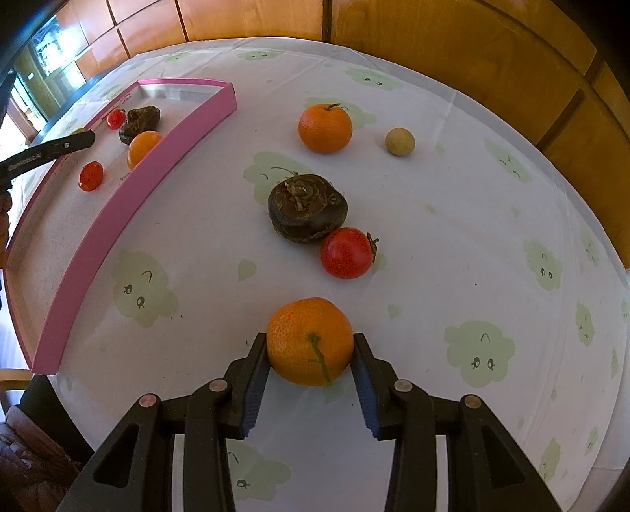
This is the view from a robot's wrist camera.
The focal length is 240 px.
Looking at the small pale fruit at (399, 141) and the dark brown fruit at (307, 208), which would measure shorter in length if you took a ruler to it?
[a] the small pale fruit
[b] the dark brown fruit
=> a
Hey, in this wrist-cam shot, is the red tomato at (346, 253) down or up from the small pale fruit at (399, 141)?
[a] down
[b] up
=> a
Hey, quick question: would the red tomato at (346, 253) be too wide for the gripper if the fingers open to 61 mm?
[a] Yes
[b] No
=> b
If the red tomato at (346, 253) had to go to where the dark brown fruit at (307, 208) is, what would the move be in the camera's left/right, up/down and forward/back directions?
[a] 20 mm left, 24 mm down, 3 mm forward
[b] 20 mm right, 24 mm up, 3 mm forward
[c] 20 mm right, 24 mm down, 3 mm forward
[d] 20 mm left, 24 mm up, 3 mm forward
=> d
